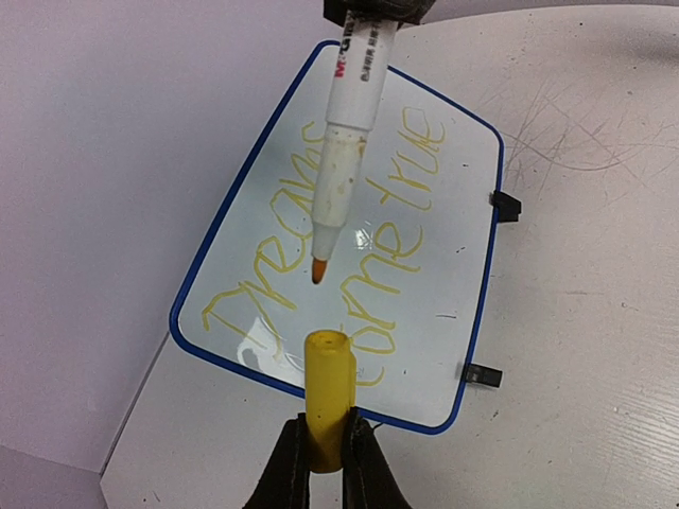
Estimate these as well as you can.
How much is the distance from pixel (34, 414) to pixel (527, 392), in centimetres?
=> 76.2 cm
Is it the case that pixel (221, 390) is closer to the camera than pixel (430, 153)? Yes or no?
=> no
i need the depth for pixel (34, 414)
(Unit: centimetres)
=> 46.3 cm
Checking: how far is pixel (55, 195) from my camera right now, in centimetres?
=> 45.0 cm
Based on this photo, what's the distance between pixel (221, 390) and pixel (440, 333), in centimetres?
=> 31.8 cm
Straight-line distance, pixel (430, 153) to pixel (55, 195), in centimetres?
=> 53.9 cm
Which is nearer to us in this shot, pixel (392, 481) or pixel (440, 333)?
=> pixel (392, 481)
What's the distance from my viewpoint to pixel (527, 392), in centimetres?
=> 23.7 cm
